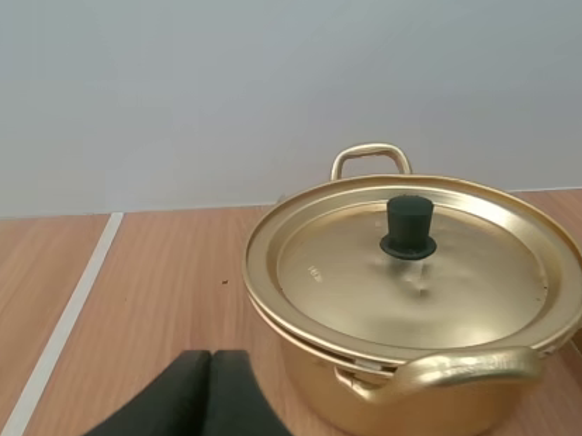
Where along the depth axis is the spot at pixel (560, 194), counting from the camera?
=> About 489 mm.
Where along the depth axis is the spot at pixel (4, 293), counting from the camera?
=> About 392 mm.
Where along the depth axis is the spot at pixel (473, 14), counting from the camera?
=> About 415 mm.
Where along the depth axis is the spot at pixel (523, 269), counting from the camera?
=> About 270 mm.
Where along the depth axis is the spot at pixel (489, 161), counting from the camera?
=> About 481 mm.
